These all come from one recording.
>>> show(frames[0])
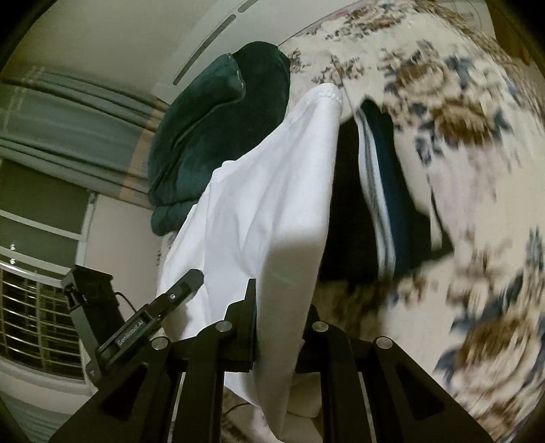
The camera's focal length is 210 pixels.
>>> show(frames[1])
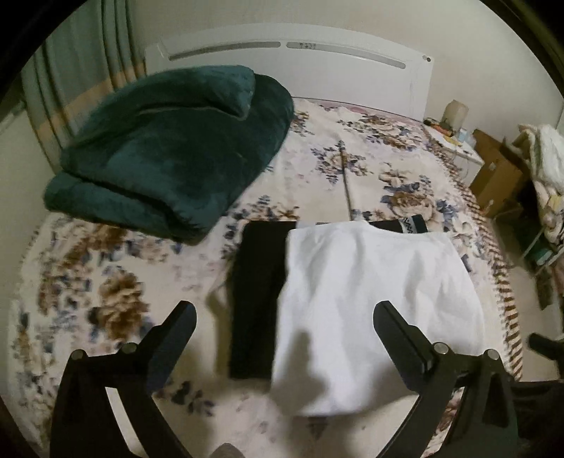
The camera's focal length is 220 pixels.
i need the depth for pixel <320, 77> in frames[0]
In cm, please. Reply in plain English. Looking through the camera, pixel <320, 77> in frames[0] is about 49.2 cm away.
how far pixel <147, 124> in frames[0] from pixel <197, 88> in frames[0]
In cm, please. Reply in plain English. As the crow flies, pixel <147, 124> in frames[0] to pixel <197, 88> in frames[0] is 87.8 cm.
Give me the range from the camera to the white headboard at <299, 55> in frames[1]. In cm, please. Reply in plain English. The z-distance from the camera to the white headboard at <299, 55> in frames[1] is 86.5 cm.
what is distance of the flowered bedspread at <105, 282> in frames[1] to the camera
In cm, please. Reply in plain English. Measured from the camera, the flowered bedspread at <105, 282> in frames[1] is 35.2 cm away.
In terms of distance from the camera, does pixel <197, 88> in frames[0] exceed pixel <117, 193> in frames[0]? no
